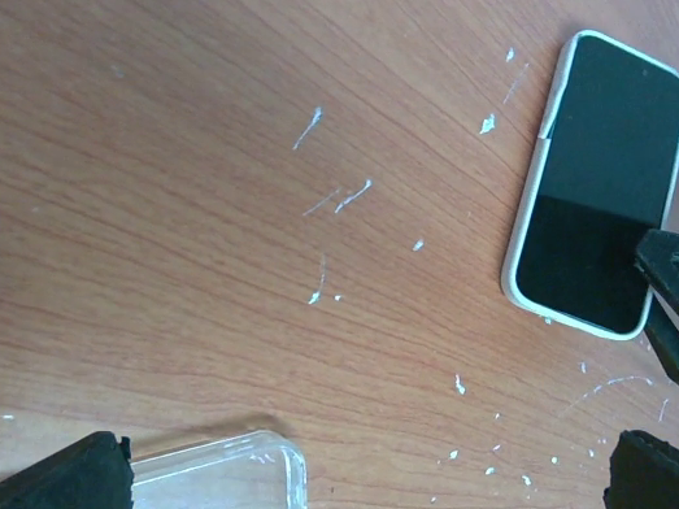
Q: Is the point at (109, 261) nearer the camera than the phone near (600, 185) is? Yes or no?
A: yes
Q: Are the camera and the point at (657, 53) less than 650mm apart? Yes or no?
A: yes
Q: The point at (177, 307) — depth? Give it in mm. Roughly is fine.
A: 154mm
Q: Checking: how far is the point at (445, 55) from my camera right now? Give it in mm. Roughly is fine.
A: 218mm
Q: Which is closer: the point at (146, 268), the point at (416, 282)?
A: the point at (146, 268)
